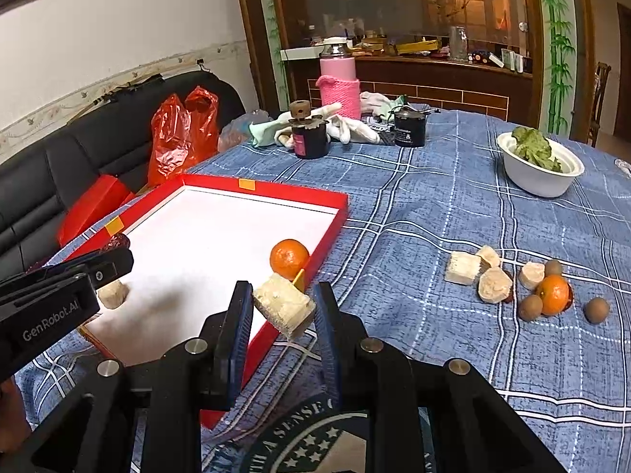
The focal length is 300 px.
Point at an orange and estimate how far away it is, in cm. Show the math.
Location: (290, 257)
Endpoints: (272, 249), (304, 267)
Size in pixels = √((304 − 272)² + (267 − 249)²) = 37 px
Physical size ≈ 3.0 cm
Distance from the camera = focal length × physical size / size in pixels = 300 × 3.0 / 37 = 24.3 cm
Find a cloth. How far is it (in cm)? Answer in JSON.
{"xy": [399, 224], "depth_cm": 29.2}
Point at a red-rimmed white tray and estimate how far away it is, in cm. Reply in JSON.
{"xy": [202, 233], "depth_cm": 33.5}
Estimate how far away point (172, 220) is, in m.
0.369
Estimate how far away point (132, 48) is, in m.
1.212
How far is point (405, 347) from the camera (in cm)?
17.0
